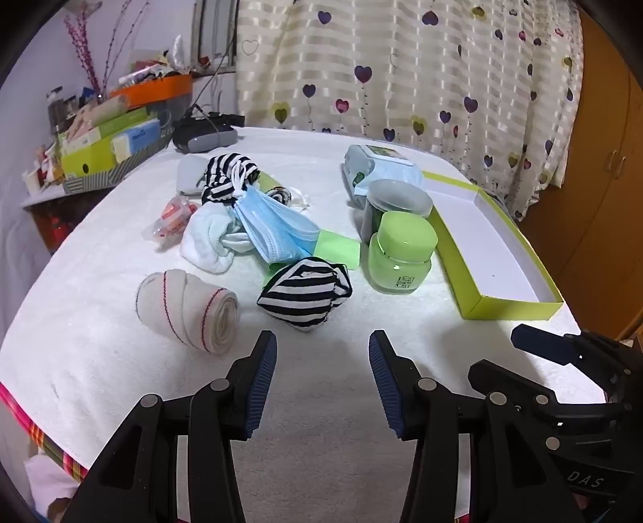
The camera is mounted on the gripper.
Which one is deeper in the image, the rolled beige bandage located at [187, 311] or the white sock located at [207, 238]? The white sock is further away.
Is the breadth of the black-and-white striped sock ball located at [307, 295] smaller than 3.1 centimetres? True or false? False
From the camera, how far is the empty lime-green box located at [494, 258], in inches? Roughly 10.8 inches.
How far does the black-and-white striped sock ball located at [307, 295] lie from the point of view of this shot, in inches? About 6.7 inches.
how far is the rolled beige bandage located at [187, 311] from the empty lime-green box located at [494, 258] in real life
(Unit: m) Estimated: 0.346 metres.
